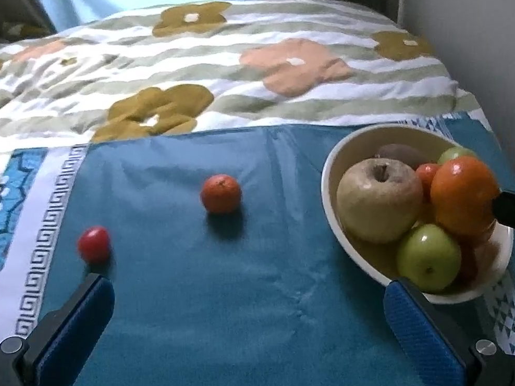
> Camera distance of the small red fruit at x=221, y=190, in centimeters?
Its depth is about 27.7 cm.
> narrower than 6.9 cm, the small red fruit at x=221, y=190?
Yep
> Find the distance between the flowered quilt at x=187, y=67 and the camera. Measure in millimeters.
Around 785 mm.
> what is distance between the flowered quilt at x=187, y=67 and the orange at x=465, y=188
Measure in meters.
Roughly 0.739 m.
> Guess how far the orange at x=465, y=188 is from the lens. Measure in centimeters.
The camera is 19.3 cm from the orange at x=465, y=188.
